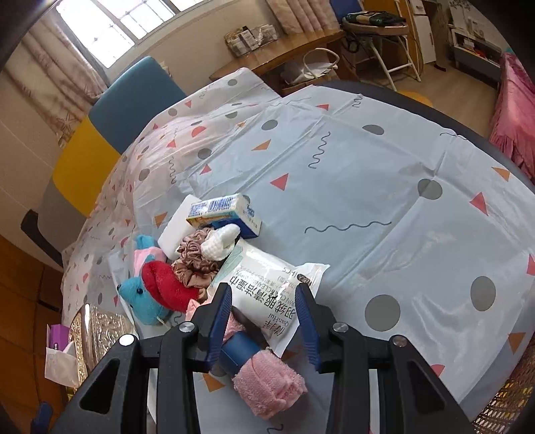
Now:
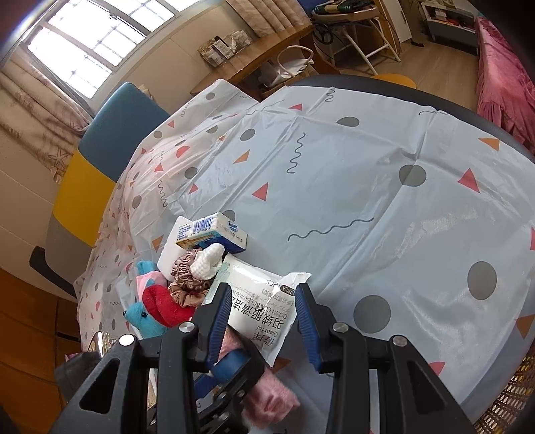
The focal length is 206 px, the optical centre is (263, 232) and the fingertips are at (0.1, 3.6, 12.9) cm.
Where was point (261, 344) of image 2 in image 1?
[270, 333]
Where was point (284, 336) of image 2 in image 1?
[296, 326]
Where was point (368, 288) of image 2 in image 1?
[381, 287]
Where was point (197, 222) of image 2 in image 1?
[214, 201]
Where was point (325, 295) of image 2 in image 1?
[339, 289]
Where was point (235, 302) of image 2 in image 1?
[247, 288]
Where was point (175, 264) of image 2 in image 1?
[183, 241]
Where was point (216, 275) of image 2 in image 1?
[227, 258]
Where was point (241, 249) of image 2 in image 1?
[254, 235]
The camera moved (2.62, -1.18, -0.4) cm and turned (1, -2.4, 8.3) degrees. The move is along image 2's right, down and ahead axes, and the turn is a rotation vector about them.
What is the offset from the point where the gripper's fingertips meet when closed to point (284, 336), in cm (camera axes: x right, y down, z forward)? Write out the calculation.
In image 1: (296, 326)
Lens distortion: small
Corrected for the turn = (296, 326) rotated by (-1, 2.4, -8.3) degrees = (319, 325)
Parallax in x = 319 - 284 = 35 px
Pixels from centre = 319 - 263 = 56 px
Depth = (focal length * move right - pixels from centre * move ahead) / parallax = (206 * 2.62 - 56 * (-0.4)) / 35 = (539.72 - (-22.4)) / 35 = 562.12 / 35 = 16.1 cm
Right of the camera ≈ 1.9 cm
Down from the camera ≈ 8.9 cm
Offset = (right, down, depth) - fingertips = (1.9, 8.9, 16.1) - (0.1, 3.6, 12.9) = (1.8, 5.3, 3.2) cm
Would closing now pinch that exact spot? no
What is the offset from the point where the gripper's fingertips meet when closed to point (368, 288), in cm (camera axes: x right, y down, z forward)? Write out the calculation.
In image 1: (381, 287)
Lens distortion: too large to triangulate
Depth ≈ 15.0 cm
Right of the camera ≈ 8.7 cm
Down from the camera ≈ 4.6 cm
Offset = (right, down, depth) - fingertips = (8.7, 4.6, 15.0) - (0.1, 3.6, 12.9) = (8.6, 1.0, 2.1) cm
Would closing now pinch that exact spot? no
